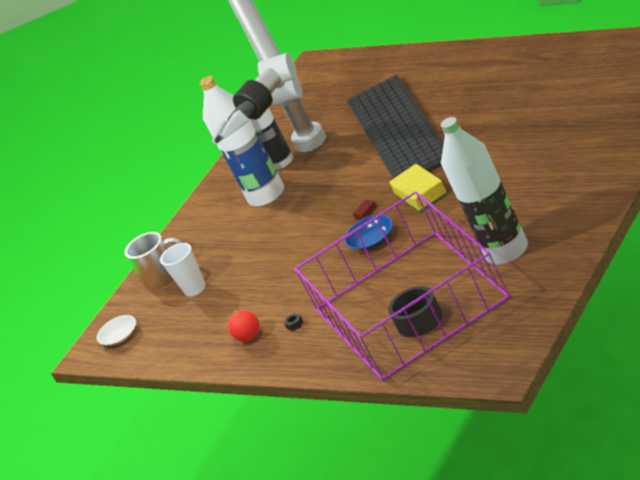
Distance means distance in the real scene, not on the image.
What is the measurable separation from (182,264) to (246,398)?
909mm

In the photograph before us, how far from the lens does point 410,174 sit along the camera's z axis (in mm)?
4010

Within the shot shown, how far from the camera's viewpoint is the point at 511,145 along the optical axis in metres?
4.014

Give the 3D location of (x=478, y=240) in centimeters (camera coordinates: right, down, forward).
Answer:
(30.3, 0.1, 369.3)

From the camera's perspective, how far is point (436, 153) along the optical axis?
4.076 meters

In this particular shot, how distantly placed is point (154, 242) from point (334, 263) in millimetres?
450

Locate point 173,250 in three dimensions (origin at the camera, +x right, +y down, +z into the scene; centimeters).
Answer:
(-30.8, 2.2, 405.7)

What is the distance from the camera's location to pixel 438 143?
4110mm

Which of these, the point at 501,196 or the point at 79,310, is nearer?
the point at 501,196

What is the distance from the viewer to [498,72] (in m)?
4.269

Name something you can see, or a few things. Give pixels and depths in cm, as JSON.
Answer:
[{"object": "sponge", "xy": [418, 184], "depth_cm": 396.7}]

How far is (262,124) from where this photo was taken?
13.991 feet

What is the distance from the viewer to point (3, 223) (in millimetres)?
6107

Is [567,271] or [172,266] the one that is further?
[172,266]

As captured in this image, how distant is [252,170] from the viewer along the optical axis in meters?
4.184

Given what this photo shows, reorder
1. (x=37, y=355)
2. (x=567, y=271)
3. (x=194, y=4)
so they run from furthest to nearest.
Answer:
(x=194, y=4) → (x=37, y=355) → (x=567, y=271)

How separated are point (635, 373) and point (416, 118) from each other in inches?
29.72

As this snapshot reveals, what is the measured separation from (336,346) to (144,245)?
646 millimetres
